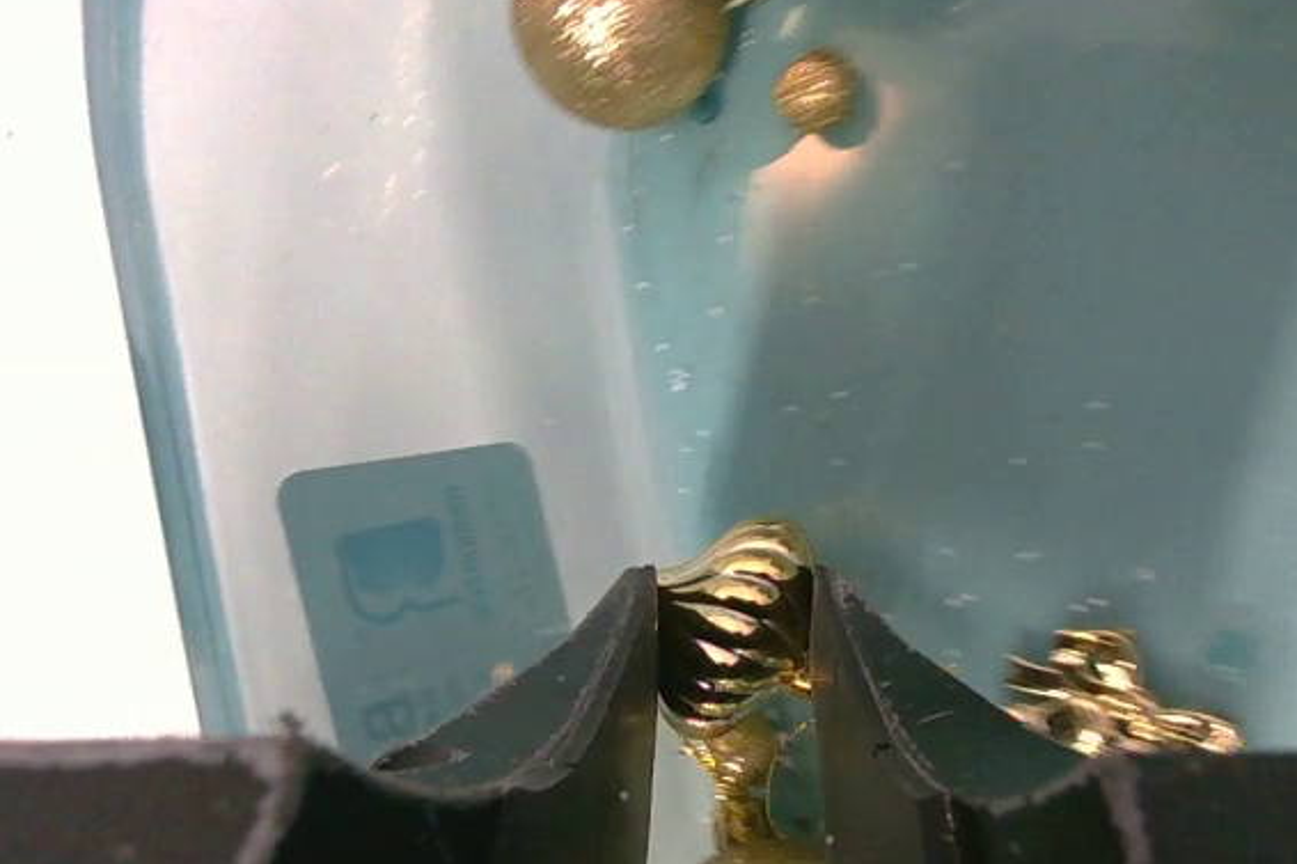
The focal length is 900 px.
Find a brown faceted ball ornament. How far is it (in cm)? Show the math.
Pixel: (619, 12)
Edges: (514, 32), (727, 32)
Size in the image = 727 - 514 = 213 px
True size: about 3.7 cm
Distance from the camera = focal length * true size / size in the image = 900 * 3.7 / 213 = 15.6 cm
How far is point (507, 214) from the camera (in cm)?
20.6
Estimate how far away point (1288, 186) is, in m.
0.13
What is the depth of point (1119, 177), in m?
0.14
